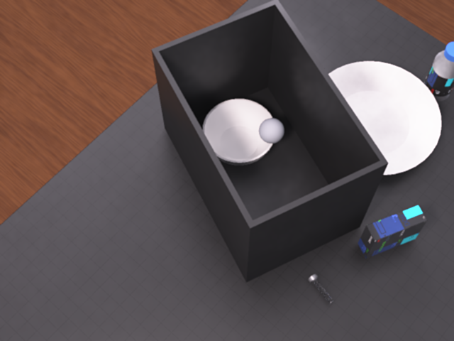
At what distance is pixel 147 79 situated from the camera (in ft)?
7.188

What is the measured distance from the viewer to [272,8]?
1010mm

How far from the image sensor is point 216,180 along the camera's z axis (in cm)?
92.7

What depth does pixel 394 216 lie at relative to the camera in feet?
3.321

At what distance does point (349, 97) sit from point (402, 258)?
0.962 feet

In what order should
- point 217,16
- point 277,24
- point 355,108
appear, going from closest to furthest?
point 277,24 → point 355,108 → point 217,16

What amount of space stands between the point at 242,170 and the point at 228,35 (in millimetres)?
227

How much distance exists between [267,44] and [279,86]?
8.3cm

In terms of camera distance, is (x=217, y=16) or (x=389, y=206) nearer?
(x=389, y=206)

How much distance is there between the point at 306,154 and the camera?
3.741 ft

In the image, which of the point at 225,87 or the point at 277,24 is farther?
the point at 225,87

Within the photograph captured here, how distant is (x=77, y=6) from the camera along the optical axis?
2321 millimetres

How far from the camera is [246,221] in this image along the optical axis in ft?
2.802

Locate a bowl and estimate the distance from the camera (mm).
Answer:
[237, 131], 1155 mm

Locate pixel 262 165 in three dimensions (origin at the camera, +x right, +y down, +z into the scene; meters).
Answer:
(0.057, -0.008, 1.131)

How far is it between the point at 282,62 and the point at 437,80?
0.881 ft

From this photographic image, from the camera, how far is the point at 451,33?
7.436 ft

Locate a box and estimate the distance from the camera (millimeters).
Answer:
[391, 231], 1002 millimeters

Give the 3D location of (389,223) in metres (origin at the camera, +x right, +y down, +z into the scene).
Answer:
(0.235, 0.077, 1.007)
